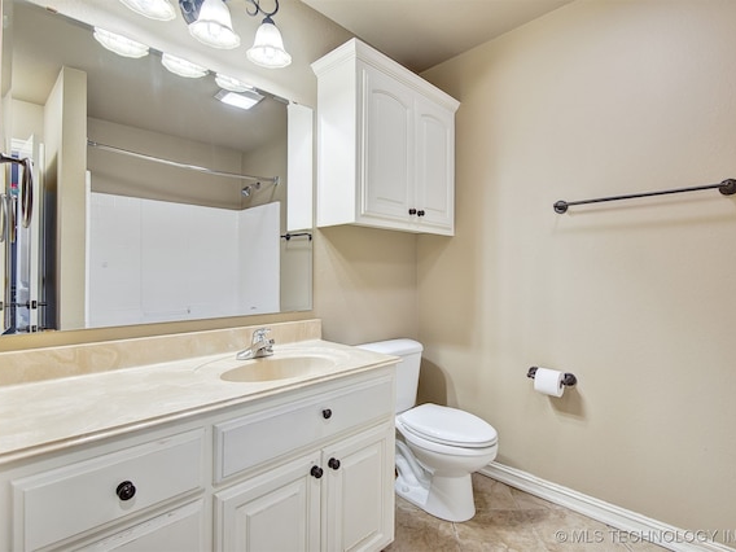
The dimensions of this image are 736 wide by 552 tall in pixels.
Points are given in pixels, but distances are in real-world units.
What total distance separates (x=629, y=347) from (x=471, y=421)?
81 centimetres

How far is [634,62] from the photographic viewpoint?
1.62 meters

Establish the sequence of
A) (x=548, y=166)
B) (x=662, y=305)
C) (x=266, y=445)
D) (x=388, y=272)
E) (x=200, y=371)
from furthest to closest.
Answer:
(x=388, y=272) → (x=548, y=166) → (x=662, y=305) → (x=200, y=371) → (x=266, y=445)

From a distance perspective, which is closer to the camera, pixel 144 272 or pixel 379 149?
pixel 144 272

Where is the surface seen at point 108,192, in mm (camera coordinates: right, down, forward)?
(-901, -290, 1292)

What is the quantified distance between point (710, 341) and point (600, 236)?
0.60 metres

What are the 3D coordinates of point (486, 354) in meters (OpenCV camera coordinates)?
(0.70, 0.46, 2.14)

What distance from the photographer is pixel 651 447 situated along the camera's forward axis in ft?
5.18

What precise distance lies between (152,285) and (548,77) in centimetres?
211

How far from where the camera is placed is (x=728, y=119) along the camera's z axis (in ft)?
4.62

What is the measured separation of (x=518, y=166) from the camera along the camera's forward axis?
1998 mm

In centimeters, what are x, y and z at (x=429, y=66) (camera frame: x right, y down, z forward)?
(41, -139, 242)

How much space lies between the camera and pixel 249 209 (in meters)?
1.64

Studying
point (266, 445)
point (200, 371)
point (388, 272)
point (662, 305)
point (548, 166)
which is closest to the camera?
point (266, 445)

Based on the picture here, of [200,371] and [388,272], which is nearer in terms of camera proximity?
[200,371]

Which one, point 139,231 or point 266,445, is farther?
point 139,231

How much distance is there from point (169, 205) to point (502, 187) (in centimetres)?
168

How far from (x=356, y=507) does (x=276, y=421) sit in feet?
1.73

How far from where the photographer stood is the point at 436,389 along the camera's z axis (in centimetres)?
239

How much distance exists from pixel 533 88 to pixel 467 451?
1870 millimetres

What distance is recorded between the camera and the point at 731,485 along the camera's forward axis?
1397 mm

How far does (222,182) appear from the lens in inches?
61.3

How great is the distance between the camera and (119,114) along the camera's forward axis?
1329 mm
